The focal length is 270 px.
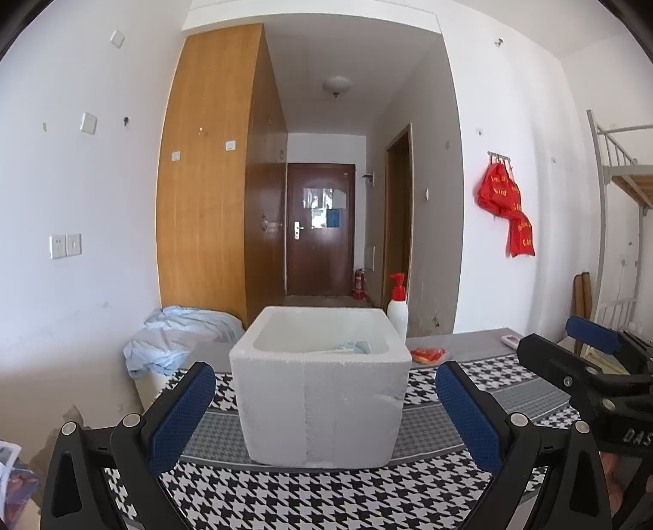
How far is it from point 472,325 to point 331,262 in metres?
2.732

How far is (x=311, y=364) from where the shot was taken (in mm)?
230

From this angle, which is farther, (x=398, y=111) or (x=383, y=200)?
(x=383, y=200)

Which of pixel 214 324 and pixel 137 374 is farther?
pixel 214 324

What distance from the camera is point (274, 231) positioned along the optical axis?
106.88 inches

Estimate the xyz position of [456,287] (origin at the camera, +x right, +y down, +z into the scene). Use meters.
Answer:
(0.803, 0.127, 1.501)

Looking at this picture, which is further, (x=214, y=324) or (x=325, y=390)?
(x=214, y=324)

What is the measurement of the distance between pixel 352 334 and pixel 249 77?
1.663 metres

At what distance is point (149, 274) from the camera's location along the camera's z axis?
1320 millimetres

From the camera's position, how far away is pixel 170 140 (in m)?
1.321

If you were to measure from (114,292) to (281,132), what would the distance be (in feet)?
9.019

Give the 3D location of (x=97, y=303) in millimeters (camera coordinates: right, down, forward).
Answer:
(-1021, 146, 840)

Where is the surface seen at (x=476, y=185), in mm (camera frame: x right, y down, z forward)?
(909, -502, 1383)

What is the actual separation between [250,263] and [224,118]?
0.928 m

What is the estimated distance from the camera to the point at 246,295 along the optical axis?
151.6cm

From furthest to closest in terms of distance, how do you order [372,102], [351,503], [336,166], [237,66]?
[336,166]
[372,102]
[237,66]
[351,503]

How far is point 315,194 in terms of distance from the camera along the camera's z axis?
390.7 cm

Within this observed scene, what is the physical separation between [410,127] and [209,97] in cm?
168.8

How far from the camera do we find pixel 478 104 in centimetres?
131.3

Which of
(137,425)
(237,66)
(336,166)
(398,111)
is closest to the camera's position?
(137,425)

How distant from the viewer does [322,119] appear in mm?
3261

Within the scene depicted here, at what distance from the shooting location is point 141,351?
38.61 inches

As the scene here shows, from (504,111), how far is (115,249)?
2517 millimetres
